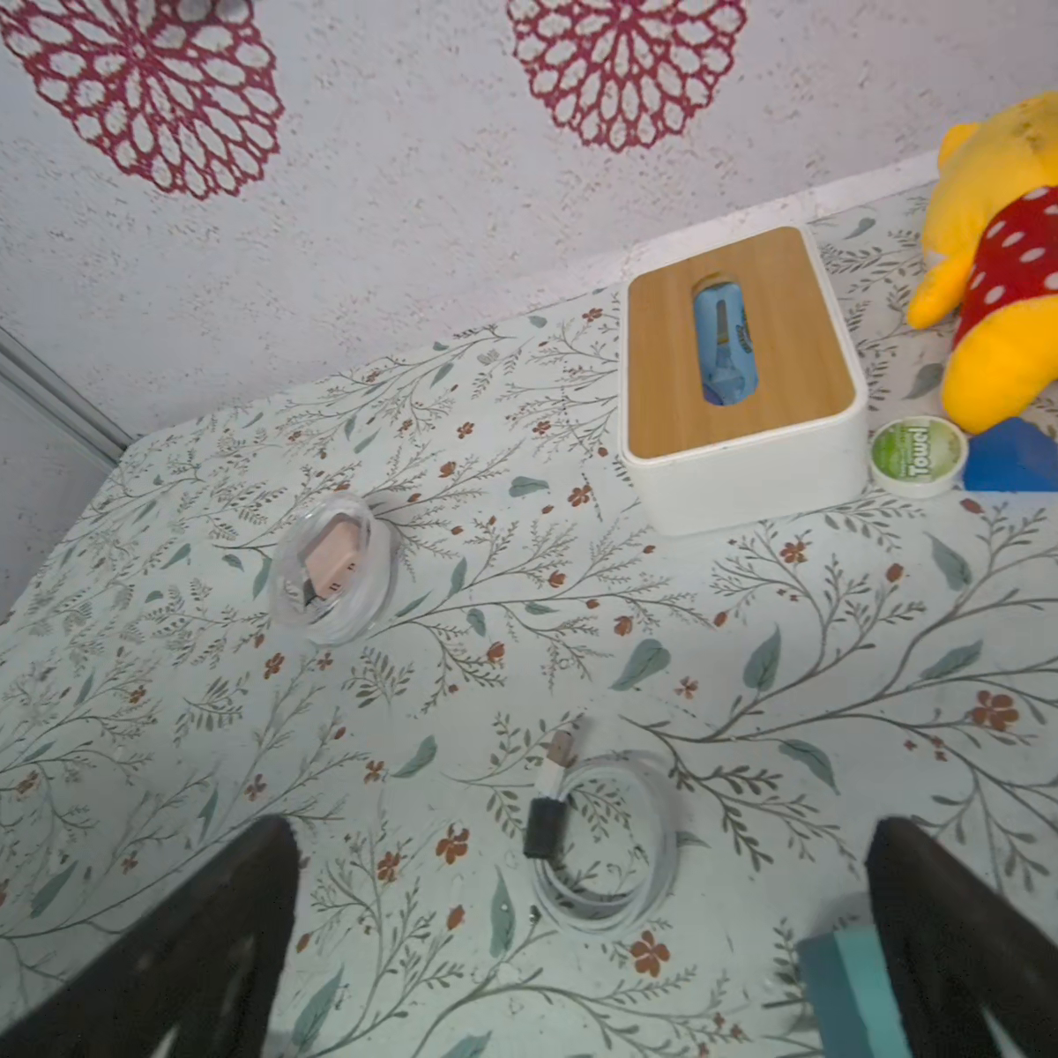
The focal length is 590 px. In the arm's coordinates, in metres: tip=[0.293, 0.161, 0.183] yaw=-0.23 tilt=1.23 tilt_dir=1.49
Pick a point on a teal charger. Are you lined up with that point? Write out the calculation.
Teal charger: pixel (845, 989)
Where the gripper would land if lowered vertically: (773, 989)
Gap right in the picture ≈ 0.026 m
Gap up in the picture ≈ -0.003 m
Picture right, in the arm's axes = (cos(yaw), sin(yaw)) = (cos(-0.23), sin(-0.23)) = (0.974, -0.228)
Picture up, in the arm's axes = (-sin(yaw), cos(yaw)) = (0.228, 0.974)
Move = gap right * picture right + gap up * picture up = 0.026 * (0.974, -0.228) + (-0.003) * (0.228, 0.974) = (0.025, -0.009) m
Goal = tip + move = (0.293, 0.161) + (0.025, -0.009) = (0.318, 0.152) m
Distance to move = sqrt(0.025^2 + (-0.009)^2) = 0.027 m
Lined up (within 0.02 m)? 0.027 >= 0.02, so no
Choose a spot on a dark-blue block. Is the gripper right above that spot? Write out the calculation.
Dark-blue block: pixel (1009, 459)
Where the gripper would land if lowered vertically: (773, 989)
Gap right in the picture ≈ 0.153 m
Gap up in the picture ≈ 0.187 m
Picture right, in the arm's axes = (cos(yaw), sin(yaw)) = (cos(-0.23), sin(-0.23)) = (0.974, -0.228)
Picture up, in the arm's axes = (-sin(yaw), cos(yaw)) = (0.228, 0.974)
Move = gap right * picture right + gap up * picture up = 0.153 * (0.974, -0.228) + 0.187 * (0.228, 0.974) = (0.192, 0.147) m
Goal = tip + move = (0.293, 0.161) + (0.192, 0.147) = (0.485, 0.308) m
Distance to move = sqrt(0.192^2 + 0.147^2) = 0.242 m
Lined up (within 0.02 m)? 0.242 >= 0.02, so no
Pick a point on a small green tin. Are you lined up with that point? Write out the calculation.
Small green tin: pixel (918, 457)
Where the gripper would land if lowered vertically: (773, 989)
Gap right in the picture ≈ 0.118 m
Gap up in the picture ≈ 0.203 m
Picture right, in the arm's axes = (cos(yaw), sin(yaw)) = (cos(-0.23), sin(-0.23)) = (0.974, -0.228)
Picture up, in the arm's axes = (-sin(yaw), cos(yaw)) = (0.228, 0.974)
Move = gap right * picture right + gap up * picture up = 0.118 * (0.974, -0.228) + 0.203 * (0.228, 0.974) = (0.161, 0.171) m
Goal = tip + move = (0.293, 0.161) + (0.161, 0.171) = (0.454, 0.332) m
Distance to move = sqrt(0.161^2 + 0.171^2) = 0.235 m
Lined up (within 0.02 m)? 0.235 >= 0.02, so no
